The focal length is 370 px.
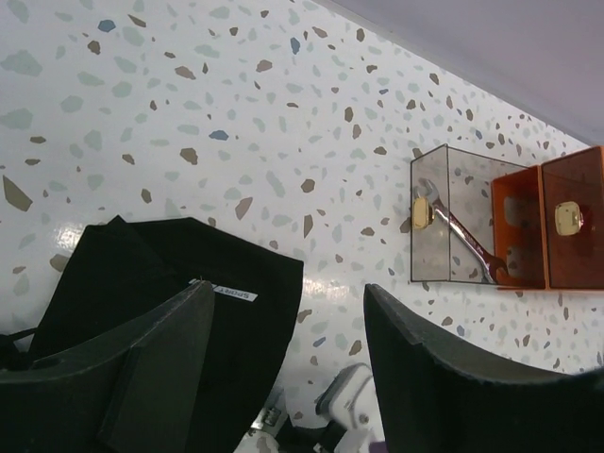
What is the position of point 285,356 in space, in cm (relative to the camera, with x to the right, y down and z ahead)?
(-2.3, 13.0, 37.6)

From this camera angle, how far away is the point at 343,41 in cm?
46.9

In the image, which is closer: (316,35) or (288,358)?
(288,358)

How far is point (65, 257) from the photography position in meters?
0.309

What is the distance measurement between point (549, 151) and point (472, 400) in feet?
2.306

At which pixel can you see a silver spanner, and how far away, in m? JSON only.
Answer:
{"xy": [453, 229], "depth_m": 0.498}

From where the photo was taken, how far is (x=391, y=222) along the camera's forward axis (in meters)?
0.457

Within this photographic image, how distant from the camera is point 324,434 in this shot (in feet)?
0.703

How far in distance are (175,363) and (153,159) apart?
0.292 metres

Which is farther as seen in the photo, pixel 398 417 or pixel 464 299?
pixel 464 299

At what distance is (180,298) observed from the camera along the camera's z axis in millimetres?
119

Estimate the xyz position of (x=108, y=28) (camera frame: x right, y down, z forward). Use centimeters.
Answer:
(-19.3, -19.4, 35.1)

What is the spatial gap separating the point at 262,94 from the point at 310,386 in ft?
1.048

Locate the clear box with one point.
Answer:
(429, 274)

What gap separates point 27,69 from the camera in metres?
0.319

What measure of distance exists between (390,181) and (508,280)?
0.761ft

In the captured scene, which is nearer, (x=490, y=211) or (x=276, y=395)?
(x=276, y=395)

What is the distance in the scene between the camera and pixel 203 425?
316 mm

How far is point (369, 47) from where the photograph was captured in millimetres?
486
